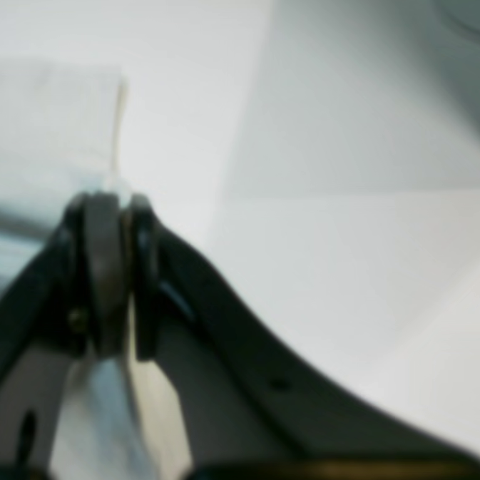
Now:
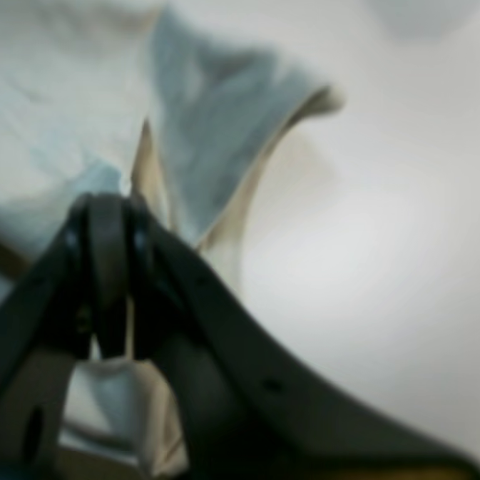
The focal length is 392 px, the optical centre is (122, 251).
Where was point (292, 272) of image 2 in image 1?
out of view
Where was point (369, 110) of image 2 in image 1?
out of view
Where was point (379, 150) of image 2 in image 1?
out of view
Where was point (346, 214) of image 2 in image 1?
out of view
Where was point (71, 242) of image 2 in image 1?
on the gripper
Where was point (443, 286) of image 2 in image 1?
out of view
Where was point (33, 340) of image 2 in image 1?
on the gripper
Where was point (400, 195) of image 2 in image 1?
out of view
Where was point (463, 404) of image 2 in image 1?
out of view
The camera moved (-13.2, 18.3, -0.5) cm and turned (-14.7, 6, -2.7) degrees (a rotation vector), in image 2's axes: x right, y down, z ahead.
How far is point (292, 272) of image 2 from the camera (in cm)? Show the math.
Same point in image 1: out of view, so can't triangulate
Depth by eye ≈ 20.0 cm
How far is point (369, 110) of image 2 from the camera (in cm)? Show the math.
Same point in image 1: out of view, so can't triangulate
Depth by eye ≈ 21.2 cm
